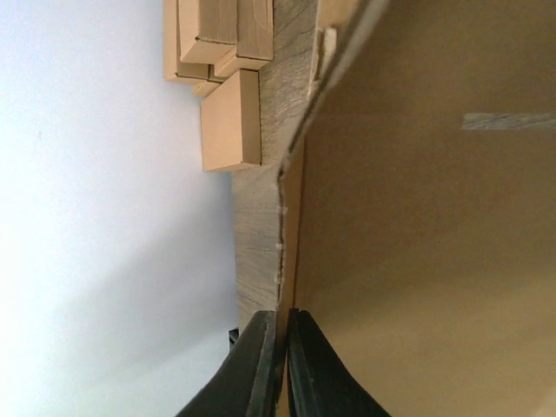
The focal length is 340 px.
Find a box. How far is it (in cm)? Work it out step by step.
Position in the image: (230, 116)
Endpoints: (228, 79), (232, 169)
Apparent span = sqrt((232 - 228)^2 + (169 - 79)^2) = 90 px
True span: about 13.7 cm
Distance from the camera = focal length * true span / apparent span = 340 * 13.7 / 90 = 51.8 cm
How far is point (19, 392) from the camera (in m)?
0.527
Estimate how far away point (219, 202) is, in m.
0.682
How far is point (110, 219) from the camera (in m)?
0.591
